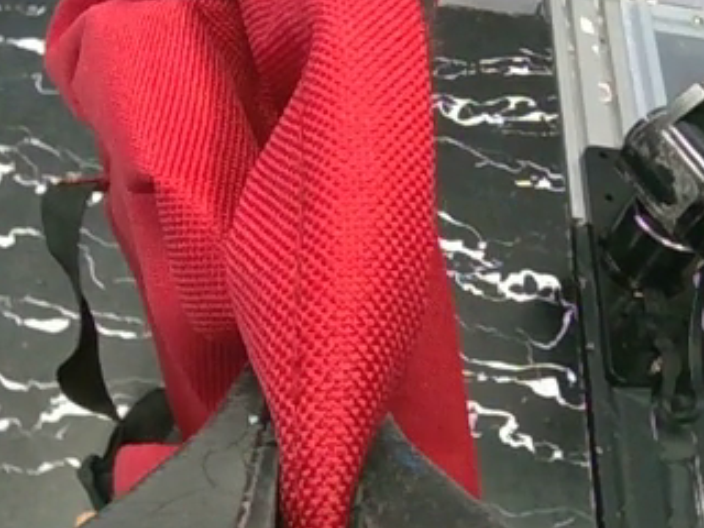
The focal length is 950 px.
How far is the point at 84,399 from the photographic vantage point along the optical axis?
55.6 cm

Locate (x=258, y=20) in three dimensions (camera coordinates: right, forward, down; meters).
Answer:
(-0.014, 0.143, -0.037)

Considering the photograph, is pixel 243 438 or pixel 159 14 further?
pixel 159 14

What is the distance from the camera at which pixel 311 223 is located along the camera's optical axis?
0.378ft

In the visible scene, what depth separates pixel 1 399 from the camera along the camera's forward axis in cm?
54.9

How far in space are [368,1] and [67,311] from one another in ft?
1.637

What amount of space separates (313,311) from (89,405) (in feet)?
1.557

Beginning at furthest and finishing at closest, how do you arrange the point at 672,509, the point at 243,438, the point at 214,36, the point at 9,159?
the point at 9,159 → the point at 672,509 → the point at 214,36 → the point at 243,438

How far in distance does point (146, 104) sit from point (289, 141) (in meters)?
0.033

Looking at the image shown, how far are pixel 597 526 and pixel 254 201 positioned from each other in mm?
491

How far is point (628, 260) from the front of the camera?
2.099 ft

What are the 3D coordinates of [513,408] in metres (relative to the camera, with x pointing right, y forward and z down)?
(0.101, 0.598, 0.090)

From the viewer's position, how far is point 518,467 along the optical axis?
0.576 m

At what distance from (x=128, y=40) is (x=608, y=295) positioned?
0.539 metres

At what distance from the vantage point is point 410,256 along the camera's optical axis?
11.4 centimetres

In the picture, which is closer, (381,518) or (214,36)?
(381,518)

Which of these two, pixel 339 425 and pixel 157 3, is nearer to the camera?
pixel 339 425

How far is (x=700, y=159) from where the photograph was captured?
55.1 centimetres

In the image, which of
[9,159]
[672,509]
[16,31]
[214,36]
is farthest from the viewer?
[16,31]

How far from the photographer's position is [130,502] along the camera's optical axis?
0.285 ft

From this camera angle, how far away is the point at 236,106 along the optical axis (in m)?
0.144

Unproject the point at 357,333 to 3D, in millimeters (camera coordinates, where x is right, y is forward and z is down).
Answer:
(1, 109, 8)
